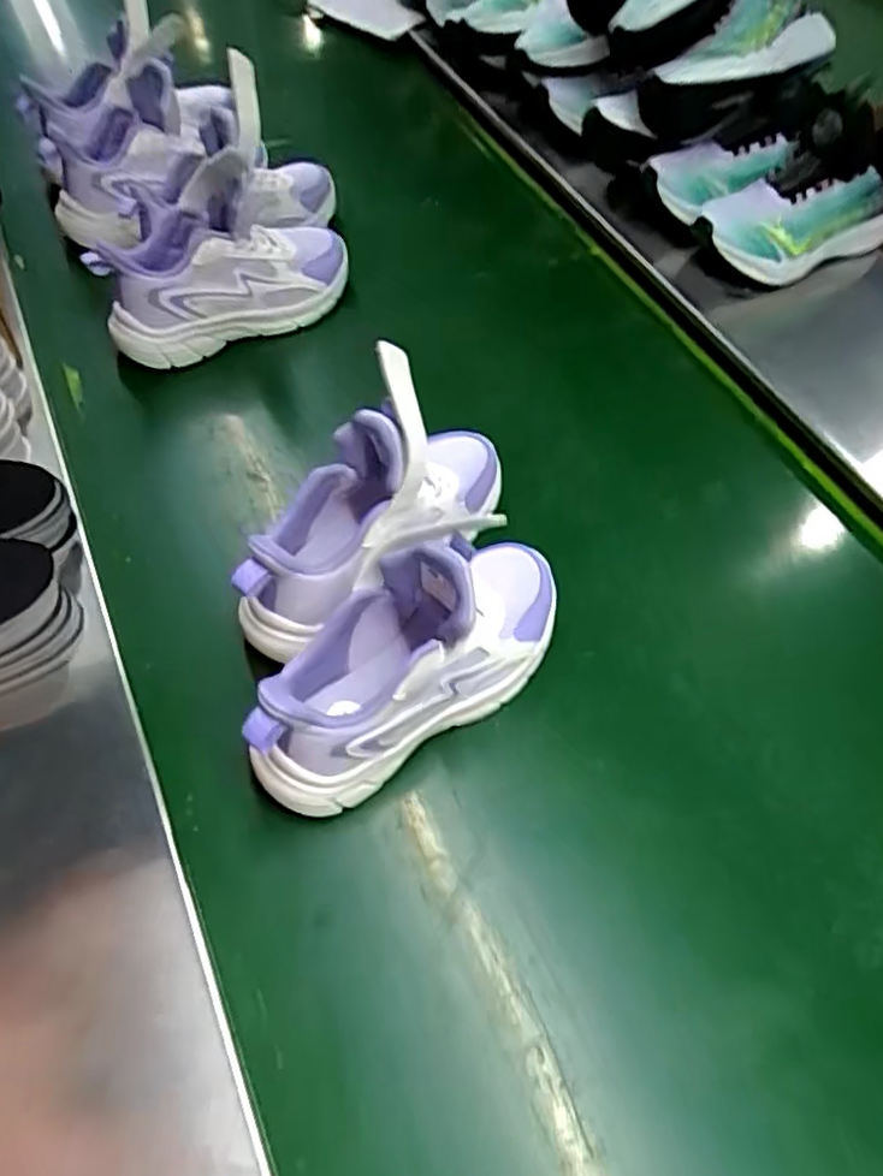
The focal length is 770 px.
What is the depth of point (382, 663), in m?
0.429
